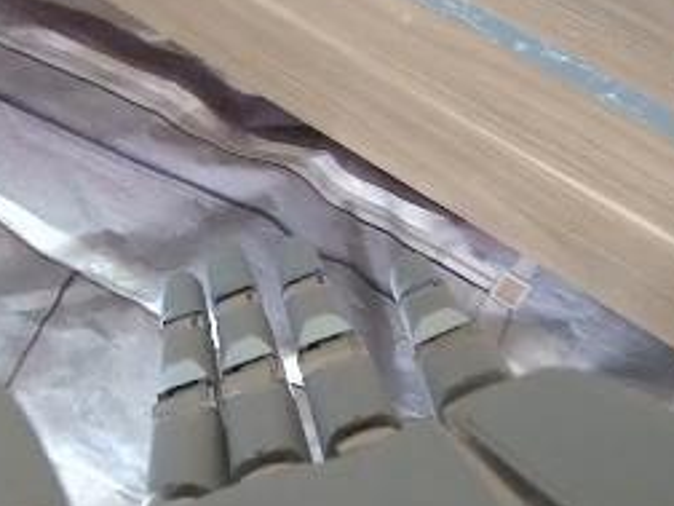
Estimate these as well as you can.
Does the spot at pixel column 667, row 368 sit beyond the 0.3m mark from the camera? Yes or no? Yes.
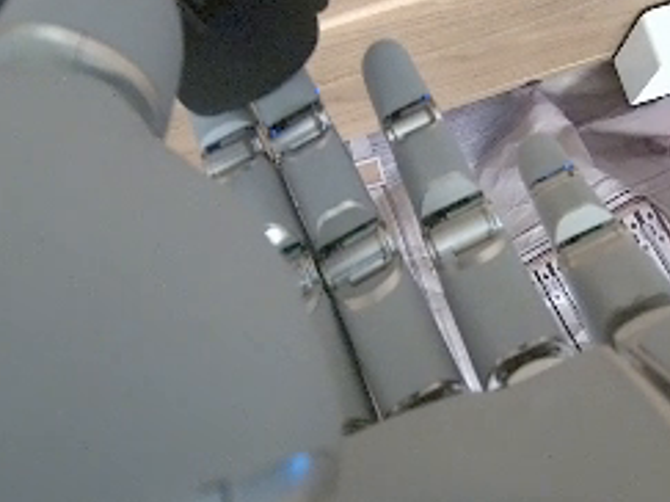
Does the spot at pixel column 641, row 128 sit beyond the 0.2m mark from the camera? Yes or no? Yes.
